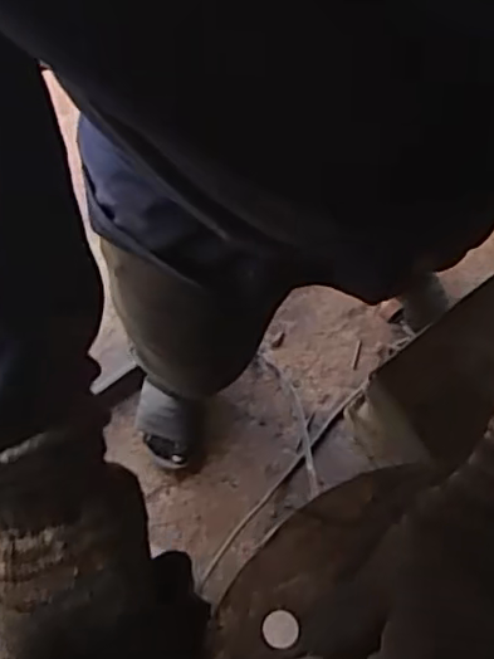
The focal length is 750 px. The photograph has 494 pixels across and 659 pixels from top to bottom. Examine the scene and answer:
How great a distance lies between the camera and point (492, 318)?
2.361 ft

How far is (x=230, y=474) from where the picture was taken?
48.46 inches

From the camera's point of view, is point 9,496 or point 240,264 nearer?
point 9,496

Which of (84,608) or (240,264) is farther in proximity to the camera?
(240,264)

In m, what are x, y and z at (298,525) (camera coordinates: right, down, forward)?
(0.027, 0.100, 0.379)

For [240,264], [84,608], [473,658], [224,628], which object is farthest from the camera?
[240,264]

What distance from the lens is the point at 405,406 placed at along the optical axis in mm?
695

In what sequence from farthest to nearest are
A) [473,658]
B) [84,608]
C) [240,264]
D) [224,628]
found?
[240,264] → [224,628] → [84,608] → [473,658]

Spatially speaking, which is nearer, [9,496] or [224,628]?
[9,496]

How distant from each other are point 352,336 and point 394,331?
0.251 feet

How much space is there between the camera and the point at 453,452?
66.7 cm

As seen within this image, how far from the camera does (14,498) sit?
33.3 cm

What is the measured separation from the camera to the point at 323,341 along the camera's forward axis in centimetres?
126.1

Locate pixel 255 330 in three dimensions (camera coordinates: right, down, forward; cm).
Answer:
(1.1, 0.1, 72.0)

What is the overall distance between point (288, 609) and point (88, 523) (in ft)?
0.36

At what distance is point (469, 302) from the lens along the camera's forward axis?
0.73 metres

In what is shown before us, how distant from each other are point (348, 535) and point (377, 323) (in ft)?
3.01

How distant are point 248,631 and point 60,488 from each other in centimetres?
11.6

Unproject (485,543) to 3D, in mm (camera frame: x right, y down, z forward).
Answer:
(94, 84, 285)

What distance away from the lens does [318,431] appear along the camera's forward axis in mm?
1241

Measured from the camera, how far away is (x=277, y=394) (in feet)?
4.06

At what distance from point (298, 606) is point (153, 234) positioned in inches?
10.68

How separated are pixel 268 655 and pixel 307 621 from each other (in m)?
0.02
